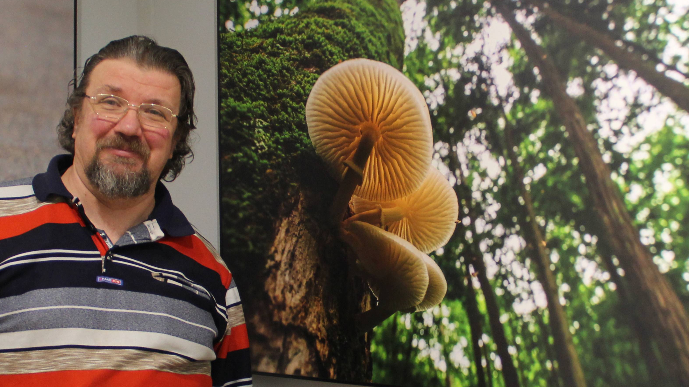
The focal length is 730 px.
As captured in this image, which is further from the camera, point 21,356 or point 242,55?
point 242,55

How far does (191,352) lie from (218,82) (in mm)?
690

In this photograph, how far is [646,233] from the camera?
1143mm

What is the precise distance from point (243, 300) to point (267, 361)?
14 centimetres

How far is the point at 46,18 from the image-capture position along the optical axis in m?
1.69

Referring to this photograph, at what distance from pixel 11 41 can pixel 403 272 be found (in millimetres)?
1029

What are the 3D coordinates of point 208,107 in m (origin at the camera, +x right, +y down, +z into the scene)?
(-0.33, -0.21, 1.73)

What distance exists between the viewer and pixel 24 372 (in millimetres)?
1091

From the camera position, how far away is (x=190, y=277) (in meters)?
1.28

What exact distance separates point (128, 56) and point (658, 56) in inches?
34.1

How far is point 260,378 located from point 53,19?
973mm

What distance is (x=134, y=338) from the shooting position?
1.15 meters

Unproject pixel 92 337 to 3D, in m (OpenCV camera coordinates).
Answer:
(-0.40, 0.23, 1.13)

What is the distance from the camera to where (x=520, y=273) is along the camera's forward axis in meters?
1.25

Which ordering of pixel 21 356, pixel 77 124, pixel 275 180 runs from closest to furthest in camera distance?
1. pixel 21 356
2. pixel 77 124
3. pixel 275 180

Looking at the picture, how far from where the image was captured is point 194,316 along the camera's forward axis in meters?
1.25

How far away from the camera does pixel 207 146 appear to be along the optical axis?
1.73 m

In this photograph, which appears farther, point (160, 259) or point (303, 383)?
point (303, 383)

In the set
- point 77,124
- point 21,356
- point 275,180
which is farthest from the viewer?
point 275,180

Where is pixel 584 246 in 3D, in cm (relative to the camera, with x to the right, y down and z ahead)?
(38, 8, 119)

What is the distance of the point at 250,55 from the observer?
161cm

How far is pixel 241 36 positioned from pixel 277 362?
28.3 inches

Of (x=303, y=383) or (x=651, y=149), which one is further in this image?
(x=303, y=383)
